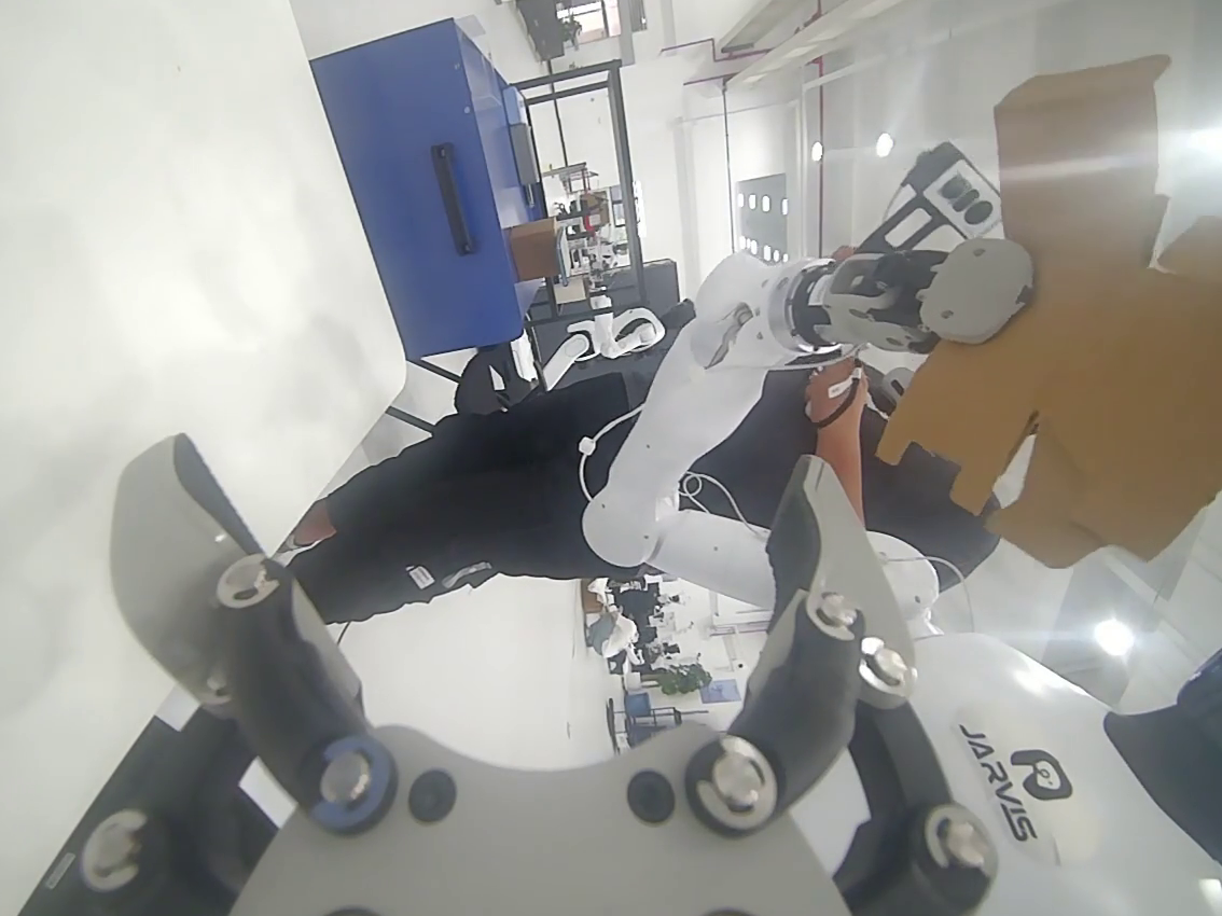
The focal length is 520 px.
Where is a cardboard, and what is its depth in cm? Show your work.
Position in the image: (532, 239)
Opposite edges: (530, 223), (538, 278)
Size in the image = sqrt((538 - 530)**2 + (278 - 223)**2) = 56 px
Actual size ~ 8.5 cm
Depth = focal length * actual size / size in the image = 520 * 8.5 / 56 = 78.9 cm
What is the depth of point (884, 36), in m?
5.181
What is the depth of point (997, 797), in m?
0.287
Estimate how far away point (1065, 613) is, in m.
4.500
